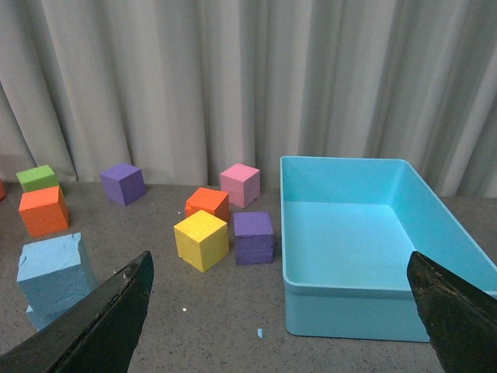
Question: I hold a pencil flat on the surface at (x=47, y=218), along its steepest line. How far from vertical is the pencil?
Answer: 1 deg

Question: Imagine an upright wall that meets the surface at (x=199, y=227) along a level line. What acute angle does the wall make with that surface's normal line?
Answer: 3 deg

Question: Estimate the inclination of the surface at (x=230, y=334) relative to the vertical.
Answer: 90 deg

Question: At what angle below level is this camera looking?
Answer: 29 deg

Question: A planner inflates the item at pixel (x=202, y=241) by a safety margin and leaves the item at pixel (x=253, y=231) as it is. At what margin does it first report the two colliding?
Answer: 9 mm

